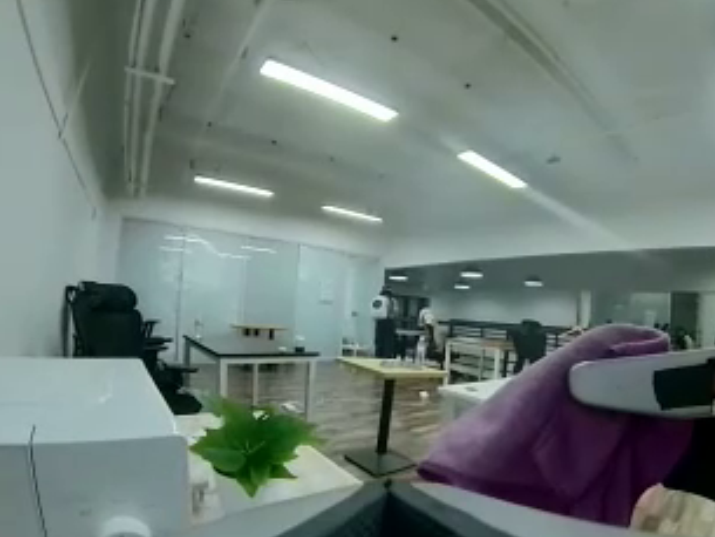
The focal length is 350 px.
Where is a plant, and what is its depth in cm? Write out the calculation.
Pixel: (254, 442)
Edge pixels: (226, 477), (273, 406)
Size in pixels = sqrt((273 - 226)^2 + (477 - 406)^2) = 85 px
Real size ≈ 11.9 cm
Distance from the camera = focal length * real size / size in pixels = 350 * 11.9 / 85 = 49.0 cm
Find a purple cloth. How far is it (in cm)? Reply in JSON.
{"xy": [563, 437], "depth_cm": 17.3}
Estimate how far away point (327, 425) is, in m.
3.156
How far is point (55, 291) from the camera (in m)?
2.279
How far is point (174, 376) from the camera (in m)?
2.267
